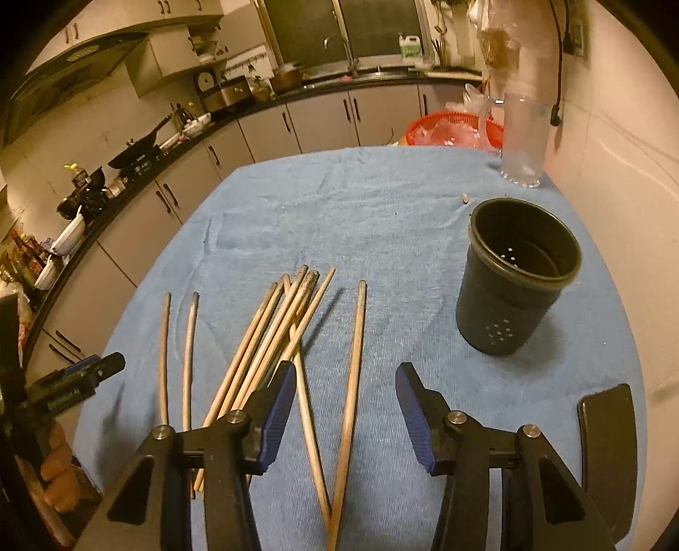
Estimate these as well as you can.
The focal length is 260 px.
Question: What's the as-the-crow-flies distance from the blue towel at x=382, y=204 to pixel x=456, y=183? Roughly is fine.
Answer: 127 mm.

Question: Could you tell me how far apart pixel x=386, y=273 and pixel x=202, y=174 really are? Roughly is fine.
Answer: 1300 mm.

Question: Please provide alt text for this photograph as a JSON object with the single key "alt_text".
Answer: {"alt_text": "A robot gripper above a cloth-covered table with several wooden sticks and a dark perforated container, with kitchen cabinets and a counter in the background."}

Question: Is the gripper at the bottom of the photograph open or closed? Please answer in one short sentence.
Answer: The gripper is open.

Question: From this vantage point, how far off is the blue towel at x=382, y=204? Roughly is fine.
Answer: 332 mm.

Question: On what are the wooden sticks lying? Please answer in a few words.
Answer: On a blue cloth.

Question: depth check: pixel x=386, y=273 beyond pixel x=212, y=460? Write 1 for yes and 0 for no.
Answer: 1

